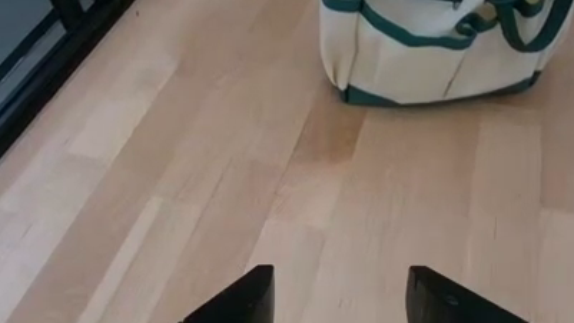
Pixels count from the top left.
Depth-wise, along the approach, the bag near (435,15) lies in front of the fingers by 0.240 m.
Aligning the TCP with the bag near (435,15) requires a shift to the right.
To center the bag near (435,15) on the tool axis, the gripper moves 0.083 m to the right and 0.070 m up.
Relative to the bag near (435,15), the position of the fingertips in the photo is lower.
